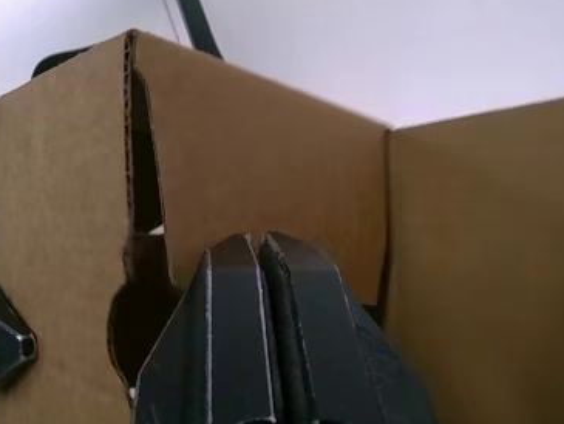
- Is the spot at (260, 248) nearer the camera than the spot at (319, 410) is?
= no
- Which is the closer of the two, the spot at (10, 248) or the spot at (184, 112)?
= spot at (184, 112)
- What's the depth of the spot at (303, 276) in this frame (metres)?
= 0.077
- what depth is the spot at (88, 327) at
(in metres)
= 0.100
- What's the depth to the spot at (255, 205) (metres)?
= 0.110
